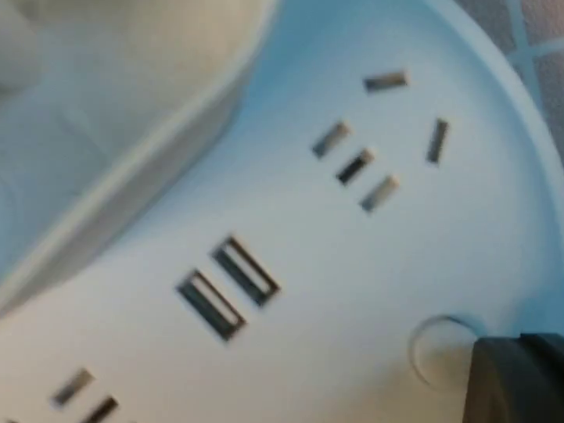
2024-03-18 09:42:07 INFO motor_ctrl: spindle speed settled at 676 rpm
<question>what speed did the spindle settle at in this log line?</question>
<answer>the spindle settled at 676 rpm.</answer>
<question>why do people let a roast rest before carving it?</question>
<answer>resting helps the meat hold on to its juices when you cut it.</answer>
<question>Does point (x=494, y=34) appear closer to the camera than the spot at (x=432, y=349) in this picture?</question>
<answer>No.</answer>
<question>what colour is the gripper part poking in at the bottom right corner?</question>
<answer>it's black or very dark.</answer>
<question>What's the distance to point (x=525, y=319) from the camera position? Give it in inches. Digits only.</question>
<answer>4.6</answer>
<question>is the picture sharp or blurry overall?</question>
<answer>a bit blurry</answer>
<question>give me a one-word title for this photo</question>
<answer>rectangles</answer>
